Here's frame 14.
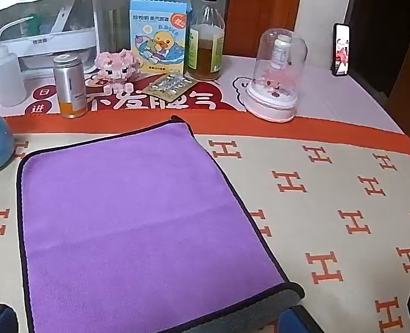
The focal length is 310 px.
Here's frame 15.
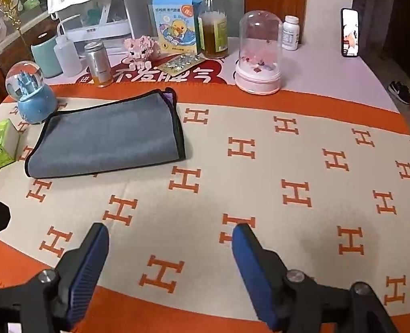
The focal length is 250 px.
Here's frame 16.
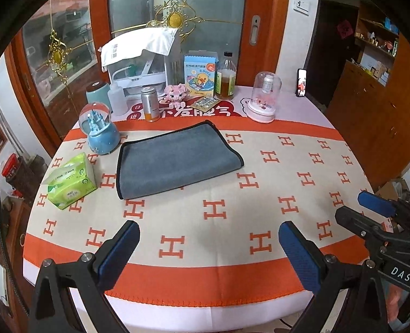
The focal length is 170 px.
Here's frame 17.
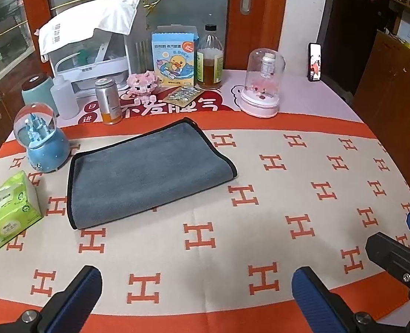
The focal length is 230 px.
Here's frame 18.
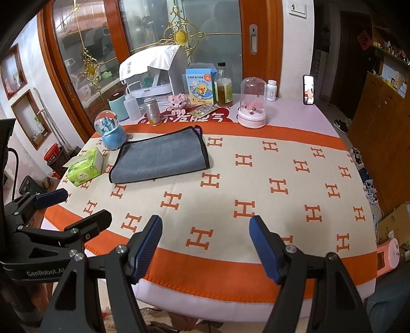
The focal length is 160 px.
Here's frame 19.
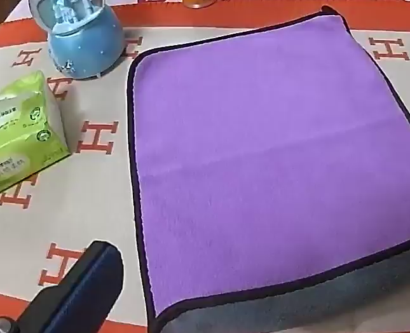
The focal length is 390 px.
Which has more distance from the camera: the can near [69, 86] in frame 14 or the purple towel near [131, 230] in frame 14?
can
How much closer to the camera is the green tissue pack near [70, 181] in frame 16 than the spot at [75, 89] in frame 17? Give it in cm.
31.7
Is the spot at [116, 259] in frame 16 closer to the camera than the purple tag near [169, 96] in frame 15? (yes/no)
Yes
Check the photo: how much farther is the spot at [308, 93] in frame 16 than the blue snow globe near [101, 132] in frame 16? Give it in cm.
222.8
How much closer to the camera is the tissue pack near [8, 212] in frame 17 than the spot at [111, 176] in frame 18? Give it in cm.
12.3
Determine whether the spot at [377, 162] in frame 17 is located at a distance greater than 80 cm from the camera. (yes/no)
No
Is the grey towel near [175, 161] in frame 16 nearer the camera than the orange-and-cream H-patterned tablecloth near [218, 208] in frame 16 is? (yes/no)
No
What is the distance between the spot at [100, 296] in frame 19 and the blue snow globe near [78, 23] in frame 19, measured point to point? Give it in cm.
40.0
